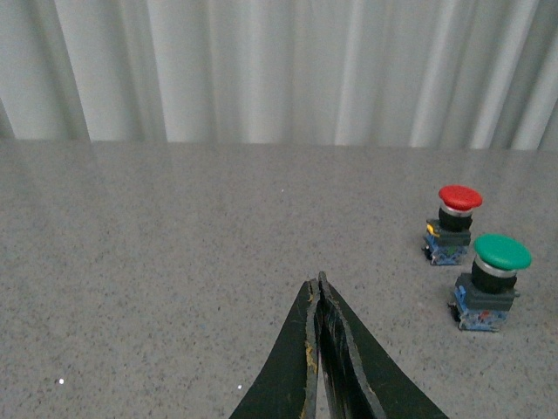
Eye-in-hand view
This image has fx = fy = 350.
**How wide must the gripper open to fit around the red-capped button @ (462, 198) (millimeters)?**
37 mm

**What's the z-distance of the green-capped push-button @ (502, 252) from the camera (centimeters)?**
24.8 cm

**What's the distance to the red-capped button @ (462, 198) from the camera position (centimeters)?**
32.1 cm

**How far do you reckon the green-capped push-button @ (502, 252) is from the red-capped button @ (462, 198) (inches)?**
3.3 in

